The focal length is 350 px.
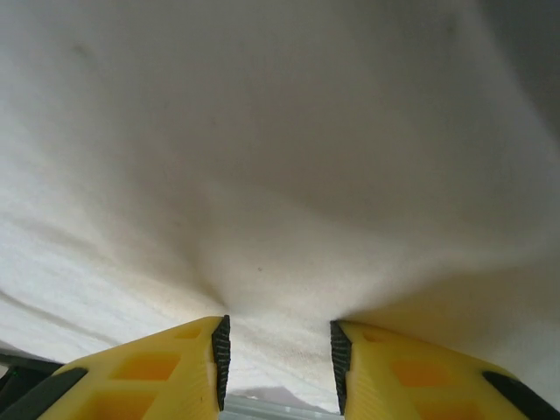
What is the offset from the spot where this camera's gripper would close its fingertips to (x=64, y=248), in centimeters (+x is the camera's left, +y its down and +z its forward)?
(6.5, -2.2, 0.8)

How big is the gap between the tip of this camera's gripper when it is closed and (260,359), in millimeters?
57

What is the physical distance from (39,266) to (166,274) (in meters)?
0.058

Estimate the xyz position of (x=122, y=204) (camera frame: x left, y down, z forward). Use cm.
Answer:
(3.4, -0.1, 7.4)

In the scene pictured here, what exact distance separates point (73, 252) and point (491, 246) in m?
0.107

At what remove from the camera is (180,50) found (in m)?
0.044

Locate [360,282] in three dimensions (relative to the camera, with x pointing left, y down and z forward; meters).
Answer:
(-0.018, 0.016, 0.074)

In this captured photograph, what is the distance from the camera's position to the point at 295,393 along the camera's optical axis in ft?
0.587

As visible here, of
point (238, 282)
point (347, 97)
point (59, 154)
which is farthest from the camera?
point (238, 282)

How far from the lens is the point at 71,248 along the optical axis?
0.100 meters

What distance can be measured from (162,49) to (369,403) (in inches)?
2.62

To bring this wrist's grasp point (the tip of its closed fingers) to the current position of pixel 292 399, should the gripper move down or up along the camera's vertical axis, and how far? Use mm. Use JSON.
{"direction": "down", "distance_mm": 79}

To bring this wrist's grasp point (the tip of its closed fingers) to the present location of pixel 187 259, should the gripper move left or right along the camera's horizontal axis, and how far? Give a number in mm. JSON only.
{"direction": "left", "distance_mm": 24}

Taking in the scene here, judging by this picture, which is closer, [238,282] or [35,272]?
[238,282]

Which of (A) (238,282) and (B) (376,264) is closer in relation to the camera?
(B) (376,264)

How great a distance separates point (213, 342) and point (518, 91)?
0.232 ft

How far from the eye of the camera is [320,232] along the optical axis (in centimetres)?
6.4

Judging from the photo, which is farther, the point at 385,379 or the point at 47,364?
the point at 47,364

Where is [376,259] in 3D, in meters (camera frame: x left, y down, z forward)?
(-0.019, 0.010, 0.066)

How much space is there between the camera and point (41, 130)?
6.2cm

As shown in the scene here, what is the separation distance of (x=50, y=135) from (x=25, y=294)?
0.429 feet

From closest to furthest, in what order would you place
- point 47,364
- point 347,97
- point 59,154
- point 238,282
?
point 347,97 → point 59,154 → point 238,282 → point 47,364

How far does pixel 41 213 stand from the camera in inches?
3.44

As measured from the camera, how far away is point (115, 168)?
6.5 centimetres

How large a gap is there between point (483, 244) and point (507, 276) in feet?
0.035

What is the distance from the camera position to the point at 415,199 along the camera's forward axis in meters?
0.053

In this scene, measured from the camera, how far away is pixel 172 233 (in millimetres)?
78
